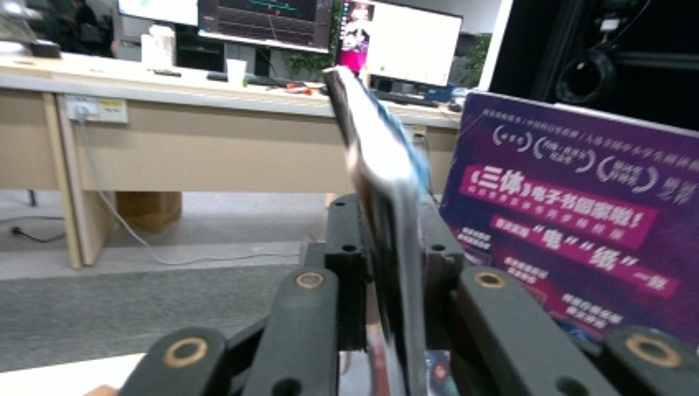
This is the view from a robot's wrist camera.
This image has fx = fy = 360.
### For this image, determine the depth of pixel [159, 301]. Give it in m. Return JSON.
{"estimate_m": 1.30}

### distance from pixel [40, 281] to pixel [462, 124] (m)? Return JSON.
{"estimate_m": 1.61}

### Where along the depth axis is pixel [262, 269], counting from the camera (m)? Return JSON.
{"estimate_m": 1.58}

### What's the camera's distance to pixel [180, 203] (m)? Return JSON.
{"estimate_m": 1.88}

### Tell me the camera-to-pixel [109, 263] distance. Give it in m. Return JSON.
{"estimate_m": 1.44}

